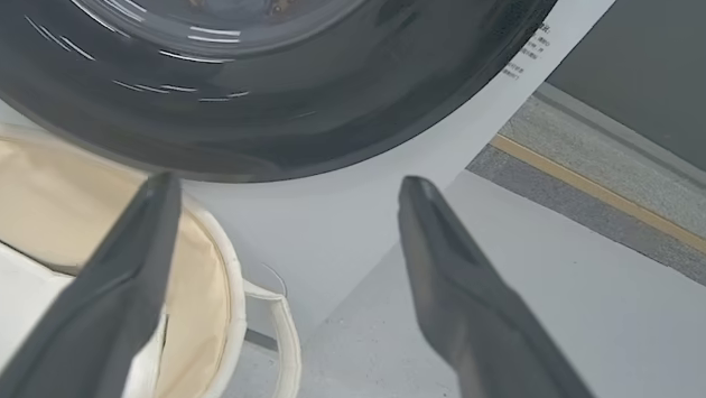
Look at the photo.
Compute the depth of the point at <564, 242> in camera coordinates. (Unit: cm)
Roughly 134cm.
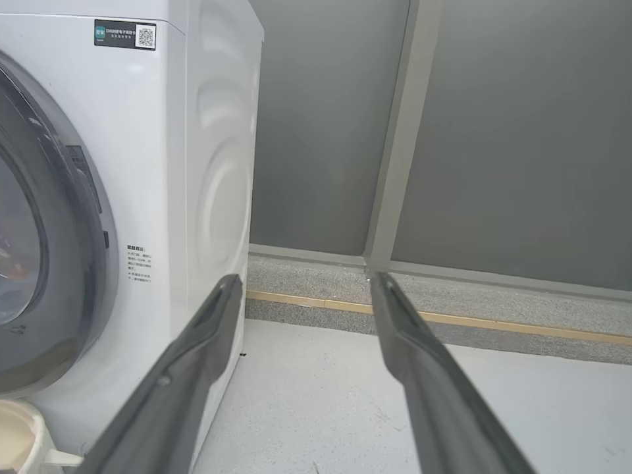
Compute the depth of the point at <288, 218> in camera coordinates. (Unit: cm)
Roughly 134cm.
